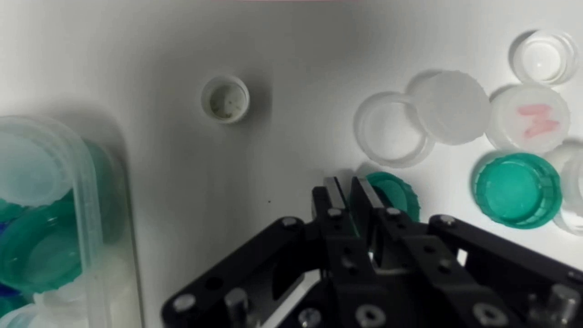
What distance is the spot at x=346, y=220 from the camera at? Roughly 4.6 in.
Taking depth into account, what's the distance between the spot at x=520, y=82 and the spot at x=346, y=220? Roughly 5.6 in.
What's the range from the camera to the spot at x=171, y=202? Roughly 7.1 in.
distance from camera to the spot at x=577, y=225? Roughly 6.6 in.
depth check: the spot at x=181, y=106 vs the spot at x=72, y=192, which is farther The spot at x=181, y=106.
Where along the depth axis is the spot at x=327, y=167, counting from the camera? Roughly 7.0 in.
